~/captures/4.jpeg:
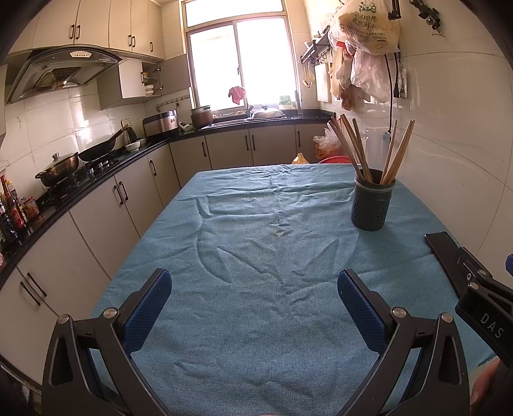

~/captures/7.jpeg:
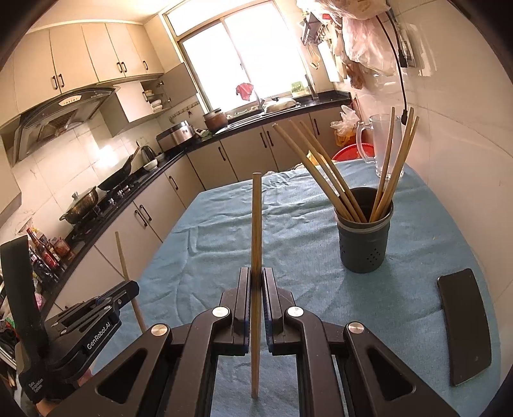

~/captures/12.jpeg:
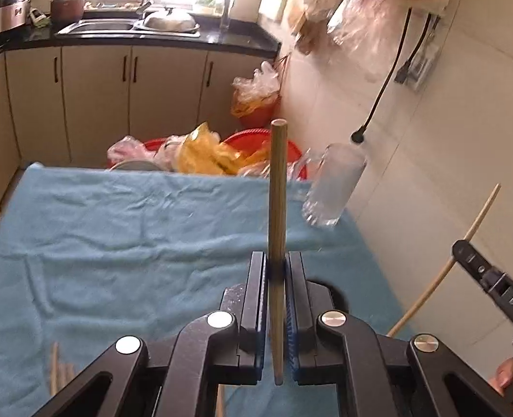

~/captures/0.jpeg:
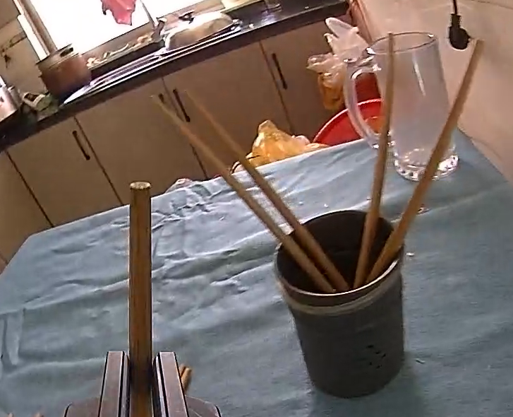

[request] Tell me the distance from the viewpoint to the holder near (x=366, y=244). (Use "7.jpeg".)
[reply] The camera is 217 millimeters from the holder near (x=366, y=244).
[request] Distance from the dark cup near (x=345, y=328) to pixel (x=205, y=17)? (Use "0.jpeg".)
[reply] Best guess: 1564 millimeters.
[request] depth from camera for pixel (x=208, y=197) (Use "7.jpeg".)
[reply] Pixel (x=208, y=197) sits about 656 millimeters away.
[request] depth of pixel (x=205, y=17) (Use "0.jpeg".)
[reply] That's 1565 millimeters.
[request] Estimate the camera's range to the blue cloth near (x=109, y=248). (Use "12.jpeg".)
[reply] Somewhere near 434 millimeters.
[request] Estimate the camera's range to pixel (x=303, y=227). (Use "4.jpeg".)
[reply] I'd say 375 millimeters.
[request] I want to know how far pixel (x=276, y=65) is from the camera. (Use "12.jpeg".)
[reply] Its depth is about 1311 millimeters.
